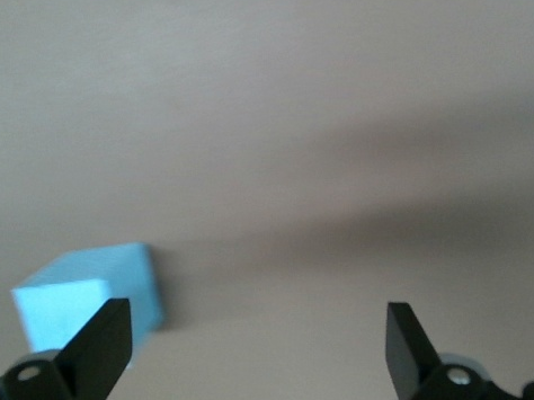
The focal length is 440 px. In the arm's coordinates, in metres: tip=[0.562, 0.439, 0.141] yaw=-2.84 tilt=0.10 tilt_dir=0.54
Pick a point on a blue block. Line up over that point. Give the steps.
Blue block: pixel (56, 301)
Where the gripper would land: (294, 207)
Offset right in the picture: about -0.139 m
Offset up in the picture: about -0.043 m
Picture right, in the arm's axes = (cos(yaw), sin(yaw)) = (cos(-2.84), sin(-2.84)) = (-0.955, -0.297)
Picture up, in the arm's axes = (-sin(yaw), cos(yaw)) = (0.297, -0.955)
Move = offset right * picture right + offset up * picture up = -0.139 * (-0.955, -0.297) + (-0.043) * (0.297, -0.955) = (0.120, 0.082) m
Target = tip + move = (0.562, 0.439) + (0.120, 0.082) = (0.682, 0.521) m
Length of the move = sqrt(0.120^2 + 0.082^2) = 0.145 m
Lined up before moving (within 0.02 m)? 0.145 >= 0.02, so no
